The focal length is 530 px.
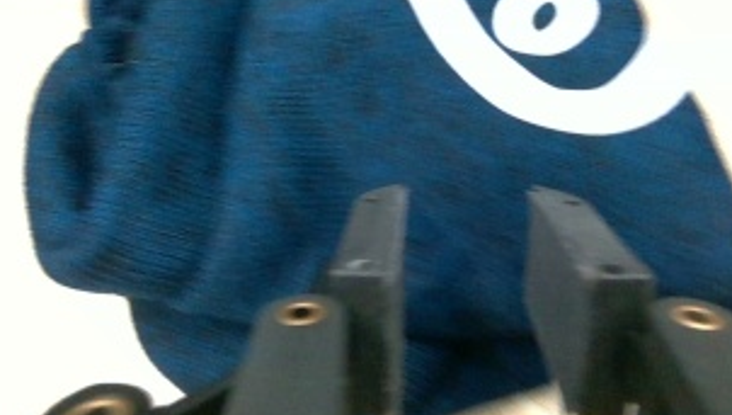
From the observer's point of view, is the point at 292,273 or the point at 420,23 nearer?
the point at 292,273

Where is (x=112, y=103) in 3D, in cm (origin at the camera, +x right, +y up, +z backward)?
(-6.8, 2.8, -14.8)

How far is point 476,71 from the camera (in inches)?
6.01

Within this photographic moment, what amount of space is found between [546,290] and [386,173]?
6.4cm

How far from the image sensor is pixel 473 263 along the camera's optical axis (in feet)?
0.387

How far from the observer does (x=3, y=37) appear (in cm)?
22.6

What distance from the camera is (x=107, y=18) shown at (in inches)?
6.90

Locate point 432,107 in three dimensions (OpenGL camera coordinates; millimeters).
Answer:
(19, 28, -147)

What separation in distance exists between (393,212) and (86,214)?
72mm

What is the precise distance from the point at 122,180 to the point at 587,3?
13.8 cm

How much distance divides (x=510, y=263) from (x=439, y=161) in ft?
0.119

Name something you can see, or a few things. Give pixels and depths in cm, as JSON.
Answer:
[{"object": "garment", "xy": [265, 117], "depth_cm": 14.6}]

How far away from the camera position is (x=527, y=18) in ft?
0.512

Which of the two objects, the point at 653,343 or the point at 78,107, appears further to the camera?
the point at 78,107

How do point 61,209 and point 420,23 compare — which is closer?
point 61,209

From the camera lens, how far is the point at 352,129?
0.468 ft

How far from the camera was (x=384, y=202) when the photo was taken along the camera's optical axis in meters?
0.097

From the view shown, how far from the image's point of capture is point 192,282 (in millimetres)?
118
